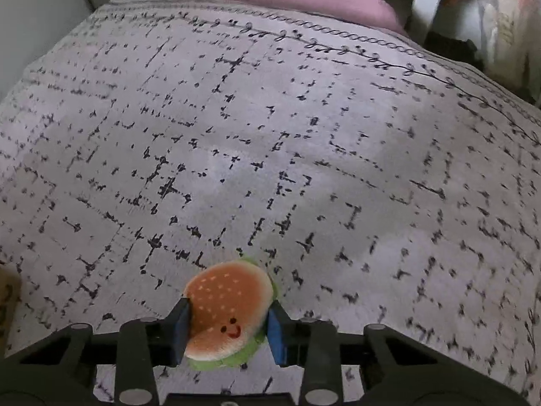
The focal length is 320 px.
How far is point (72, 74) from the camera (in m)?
0.33
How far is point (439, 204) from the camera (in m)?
0.19
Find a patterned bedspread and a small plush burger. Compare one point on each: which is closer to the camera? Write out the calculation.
Patterned bedspread: at (181, 136), depth: about 25.2 cm
Small plush burger: at (231, 297), depth: about 12.7 cm
Depths: 12.7 < 25.2
Closer to the camera: small plush burger
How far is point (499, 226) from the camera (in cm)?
17.2
